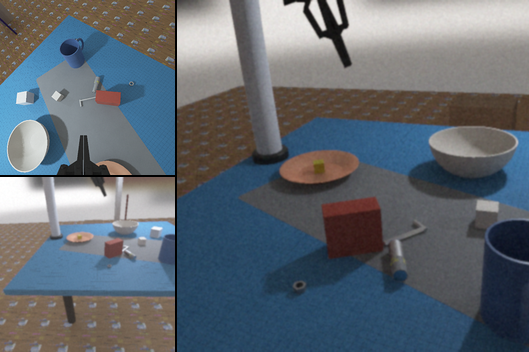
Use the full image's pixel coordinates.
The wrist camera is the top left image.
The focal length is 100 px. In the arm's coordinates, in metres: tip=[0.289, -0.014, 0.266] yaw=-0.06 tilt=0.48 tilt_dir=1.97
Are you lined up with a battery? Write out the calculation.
Battery: pixel (96, 84)
Going straight down, the gripper lands at: (98, 126)
Error right in the picture: about 0.000 m
Error up in the picture: about 0.167 m
Picture right, in the arm's axes = (cos(yaw), sin(yaw)) = (cos(-0.06), sin(-0.06)) = (0.998, -0.060)
Picture up, in the arm's axes = (-sin(yaw), cos(yaw)) = (0.060, 0.998)
Move = error right * picture right + error up * picture up = 0.000 * (0.998, -0.060) + 0.167 * (0.060, 0.998) = (0.010, 0.167) m
Goal = tip + move = (0.289, -0.014) + (0.010, 0.167) = (0.299, 0.153) m
Distance to move = sqrt(0.010^2 + 0.167^2) = 0.167 m
Lined up (within 0.02 m)? 0.167 >= 0.02, so no
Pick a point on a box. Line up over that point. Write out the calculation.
Box: pixel (108, 98)
Going straight down, the gripper lands at: (98, 126)
Error right in the picture: about 0.045 m
Error up in the picture: about 0.100 m
Picture right, in the arm's axes = (cos(yaw), sin(yaw)) = (cos(-0.06), sin(-0.06)) = (0.998, -0.060)
Picture up, in the arm's axes = (-sin(yaw), cos(yaw)) = (0.060, 0.998)
Move = error right * picture right + error up * picture up = 0.045 * (0.998, -0.060) + 0.100 * (0.060, 0.998) = (0.051, 0.097) m
Goal = tip + move = (0.289, -0.014) + (0.051, 0.097) = (0.340, 0.083) m
Distance to move = sqrt(0.051^2 + 0.097^2) = 0.110 m
Lined up already (within 0.02 m)? 0.110 >= 0.02, so no
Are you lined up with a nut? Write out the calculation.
Nut: pixel (131, 82)
Going straight down, the gripper lands at: (98, 126)
Error right in the picture: about 0.142 m
Error up in the picture: about 0.172 m
Picture right, in the arm's axes = (cos(yaw), sin(yaw)) = (cos(-0.06), sin(-0.06)) = (0.998, -0.060)
Picture up, in the arm's axes = (-sin(yaw), cos(yaw)) = (0.060, 0.998)
Move = error right * picture right + error up * picture up = 0.142 * (0.998, -0.060) + 0.172 * (0.060, 0.998) = (0.152, 0.163) m
Goal = tip + move = (0.289, -0.014) + (0.152, 0.163) = (0.441, 0.149) m
Distance to move = sqrt(0.152^2 + 0.163^2) = 0.223 m
Lined up (within 0.02 m)? 0.223 >= 0.02, so no
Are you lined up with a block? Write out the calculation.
Block: pixel (57, 96)
Going straight down, the gripper lands at: (98, 126)
Error right in the picture: about -0.167 m
Error up in the picture: about 0.122 m
Picture right, in the arm's axes = (cos(yaw), sin(yaw)) = (cos(-0.06), sin(-0.06)) = (0.998, -0.060)
Picture up, in the arm's axes = (-sin(yaw), cos(yaw)) = (0.060, 0.998)
Move = error right * picture right + error up * picture up = -0.167 * (0.998, -0.060) + 0.122 * (0.060, 0.998) = (-0.159, 0.132) m
Goal = tip + move = (0.289, -0.014) + (-0.159, 0.132) = (0.130, 0.118) m
Distance to move = sqrt((-0.159)^2 + 0.132^2) = 0.207 m
Lined up (within 0.02 m)? 0.207 >= 0.02, so no
